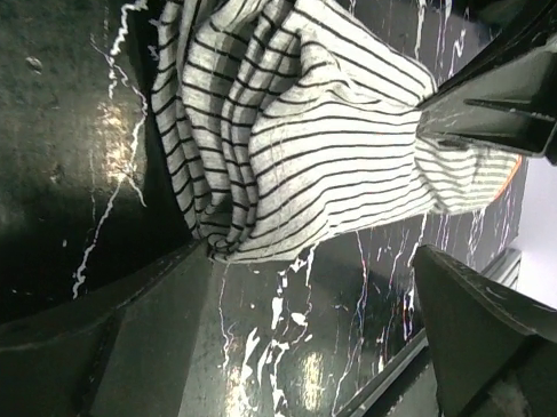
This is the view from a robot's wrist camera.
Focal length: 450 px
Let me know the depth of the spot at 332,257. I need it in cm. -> That's 22.7 cm.
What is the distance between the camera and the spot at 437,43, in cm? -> The spot at 437,43 sits about 29.1 cm away.
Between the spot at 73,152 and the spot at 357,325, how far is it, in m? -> Somewhere around 0.196 m.
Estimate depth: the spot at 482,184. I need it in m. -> Its depth is about 0.274 m.
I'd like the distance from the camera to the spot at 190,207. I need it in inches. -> Close to 5.8 in.
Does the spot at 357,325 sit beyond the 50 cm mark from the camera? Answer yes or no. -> No
